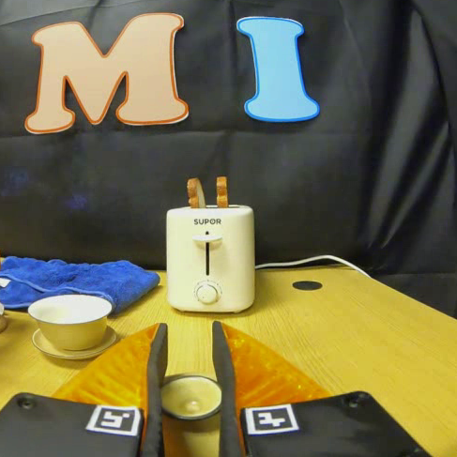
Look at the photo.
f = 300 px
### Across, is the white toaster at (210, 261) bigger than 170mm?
No.

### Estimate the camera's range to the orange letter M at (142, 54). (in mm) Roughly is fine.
Approx. 603mm.

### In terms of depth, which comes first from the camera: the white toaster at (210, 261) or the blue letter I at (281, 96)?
The white toaster.

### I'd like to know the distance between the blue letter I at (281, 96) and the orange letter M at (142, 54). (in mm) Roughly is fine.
Approx. 329mm.

